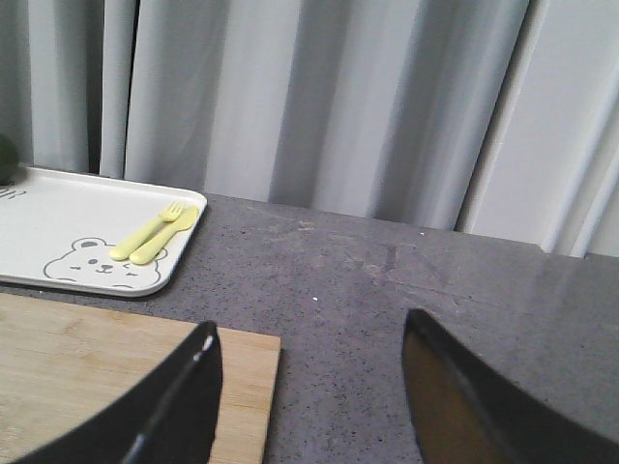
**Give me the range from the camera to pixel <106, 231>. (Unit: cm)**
56.8 cm

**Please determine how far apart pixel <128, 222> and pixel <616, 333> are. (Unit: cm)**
59.1 cm

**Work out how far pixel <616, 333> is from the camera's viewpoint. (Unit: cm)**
54.8 cm

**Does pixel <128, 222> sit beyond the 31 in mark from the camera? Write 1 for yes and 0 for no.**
0

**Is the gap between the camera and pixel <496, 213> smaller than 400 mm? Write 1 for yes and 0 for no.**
0

